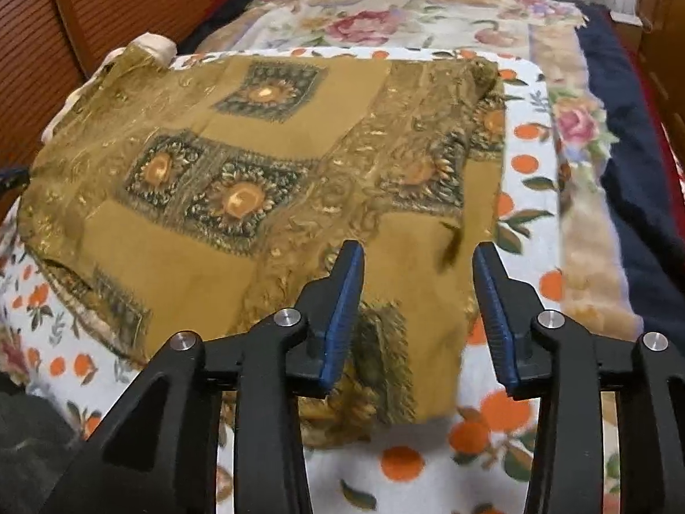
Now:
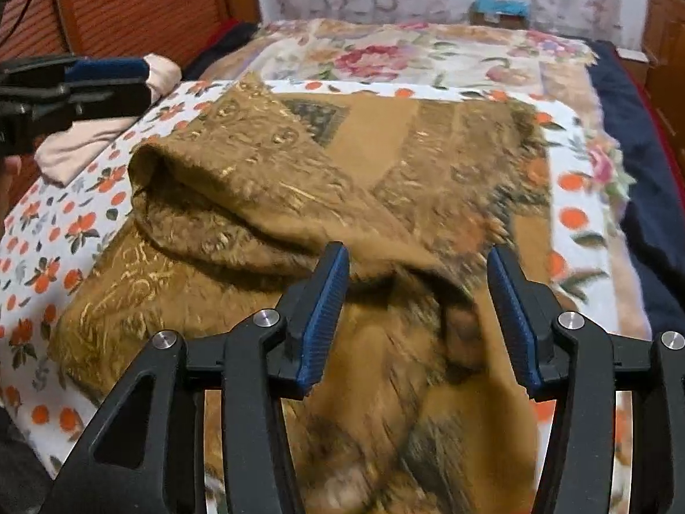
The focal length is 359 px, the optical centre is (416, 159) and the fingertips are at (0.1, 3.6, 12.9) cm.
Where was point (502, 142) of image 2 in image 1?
[458, 94]
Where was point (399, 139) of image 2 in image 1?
[371, 96]
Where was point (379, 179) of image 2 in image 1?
[349, 129]
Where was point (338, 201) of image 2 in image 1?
[308, 148]
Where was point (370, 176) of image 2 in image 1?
[341, 128]
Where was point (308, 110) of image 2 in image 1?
[292, 75]
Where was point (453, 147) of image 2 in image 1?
[417, 100]
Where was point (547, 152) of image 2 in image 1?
[505, 105]
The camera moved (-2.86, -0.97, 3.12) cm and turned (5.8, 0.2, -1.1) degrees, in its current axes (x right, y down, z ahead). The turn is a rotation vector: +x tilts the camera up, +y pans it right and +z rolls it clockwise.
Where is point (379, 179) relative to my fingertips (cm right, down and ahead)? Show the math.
In image 1: (349, 129)
Lens distortion: small
Without the rotation = (349, 129) rotated by (-5.8, -0.2, 1.1) degrees = (348, 164)
Shift in x = 348 − 379 = -31 px
Pixels from centre = 348 − 416 = -68 px
Depth = (focal length × move right − pixels from centre × move ahead) / shift = (359 × (-2.86) − (-68) × 3.12) / (-31) = (-1026.74 − (-212.16)) / (-31) = -814.58 / (-31) = 26.3 cm
Right of the camera = (x − centre x) × depth / focal length = (379 − 416) × 26.3 / 359 = -2.7 cm
Down from the camera = (y − centre y) × depth / focal length = (179 − 159) × 26.3 / 359 = 1.5 cm
From the fingertips = (right, down, depth) − fingertips = (-2.7, 1.5, 26.3) − (0.1, 3.6, 12.9) = (-2.8, -2.1, 13.4) cm
Between the fingers? no
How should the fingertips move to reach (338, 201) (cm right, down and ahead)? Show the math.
In image 1: (308, 148)
Lens distortion: small
Without the rotation = (308, 148) rotated by (-5.8, -0.2, 1.1) degrees = (306, 182)
Shift in x = 306 − 338 = -32 px
Pixels from centre = 306 − 416 = -110 px
Depth = (focal length × move right − pixels from centre × move ahead) / shift = (359 × (-2.86) − (-110) × 3.12) / (-32) = (-1026.74 − (-343.2)) / (-32) = -683.54 / (-32) = 21.4 cm
Right of the camera ≈ -4.8 cm
Down from the camera ≈ 2.6 cm
From the fingertips = (right, down, depth) − fingertips = (-4.8, 2.6, 21.4) − (0.1, 3.6, 12.9) = (-4.9, -1.0, 8.5) cm
Between the fingers? no
